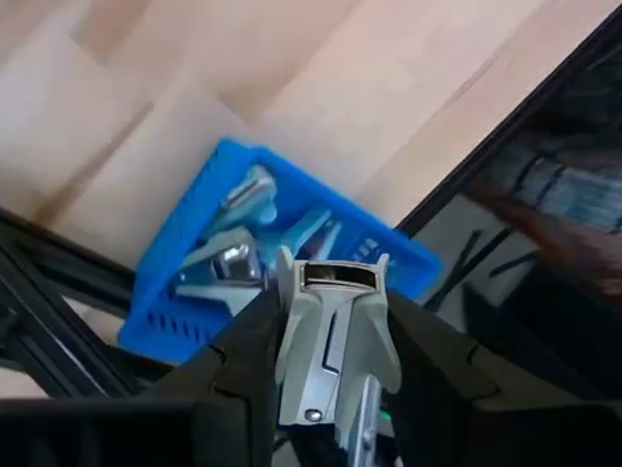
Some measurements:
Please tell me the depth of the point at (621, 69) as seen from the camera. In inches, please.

16.3 inches or so.

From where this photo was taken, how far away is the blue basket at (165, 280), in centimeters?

It's roughly 18.6 centimeters from the lens.

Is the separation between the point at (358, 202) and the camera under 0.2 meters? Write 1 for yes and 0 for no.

0

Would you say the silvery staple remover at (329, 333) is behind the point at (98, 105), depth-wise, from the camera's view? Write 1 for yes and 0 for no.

0

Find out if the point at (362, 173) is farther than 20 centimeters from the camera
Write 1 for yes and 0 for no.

1

